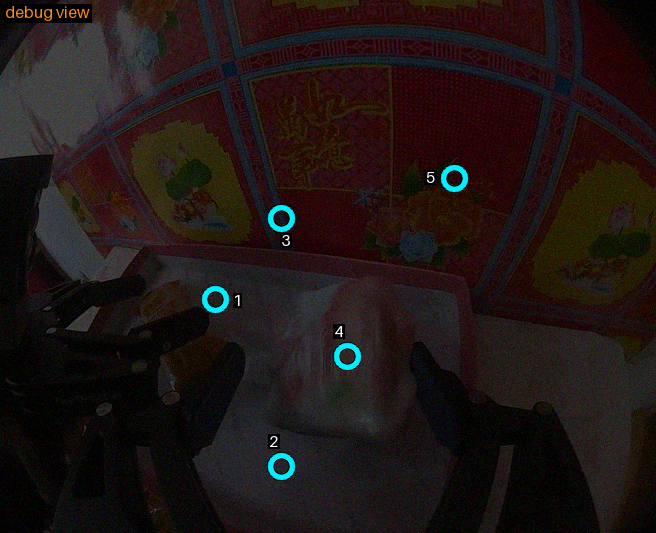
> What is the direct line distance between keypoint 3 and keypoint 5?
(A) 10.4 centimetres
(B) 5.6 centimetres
(A)
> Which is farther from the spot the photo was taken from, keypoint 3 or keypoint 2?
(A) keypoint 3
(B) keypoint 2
(A)
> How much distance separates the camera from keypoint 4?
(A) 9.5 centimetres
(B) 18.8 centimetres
(A)
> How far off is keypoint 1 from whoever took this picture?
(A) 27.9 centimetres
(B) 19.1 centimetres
(B)
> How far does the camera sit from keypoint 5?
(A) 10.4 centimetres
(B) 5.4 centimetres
(A)
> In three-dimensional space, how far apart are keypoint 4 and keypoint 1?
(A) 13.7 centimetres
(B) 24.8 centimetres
(A)
